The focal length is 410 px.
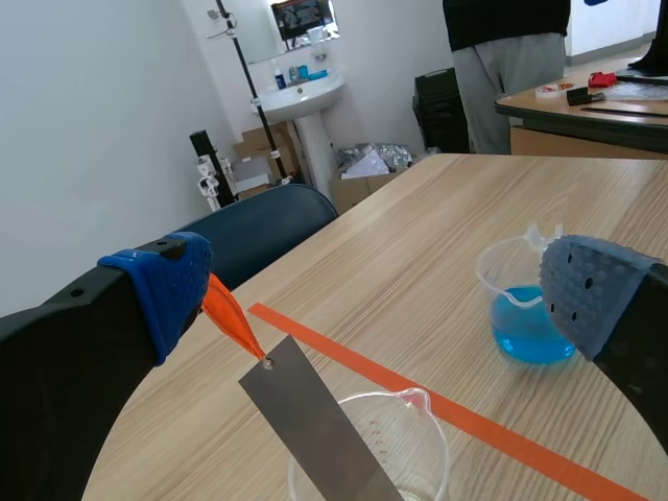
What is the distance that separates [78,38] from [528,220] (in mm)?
1537

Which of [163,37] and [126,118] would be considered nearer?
[126,118]

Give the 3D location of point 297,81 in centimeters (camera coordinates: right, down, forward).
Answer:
(-24.5, -109.1, 253.3)

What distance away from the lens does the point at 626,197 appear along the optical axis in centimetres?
54.6

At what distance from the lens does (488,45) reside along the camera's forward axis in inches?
54.24

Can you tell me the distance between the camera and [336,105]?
8.277ft

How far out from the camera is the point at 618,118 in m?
0.76

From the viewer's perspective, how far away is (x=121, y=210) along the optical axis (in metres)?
1.40

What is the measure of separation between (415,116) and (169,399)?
7.737 feet

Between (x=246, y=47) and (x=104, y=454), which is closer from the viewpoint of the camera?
(x=104, y=454)

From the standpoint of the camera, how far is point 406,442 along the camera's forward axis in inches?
10.80

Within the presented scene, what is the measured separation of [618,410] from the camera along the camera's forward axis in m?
0.30

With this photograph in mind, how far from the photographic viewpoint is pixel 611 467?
274 millimetres

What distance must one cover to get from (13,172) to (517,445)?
126.6 centimetres

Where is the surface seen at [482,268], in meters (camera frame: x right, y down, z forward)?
(0.130, 0.010, 0.366)

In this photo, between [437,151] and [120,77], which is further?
[437,151]

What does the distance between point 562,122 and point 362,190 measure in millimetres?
1488
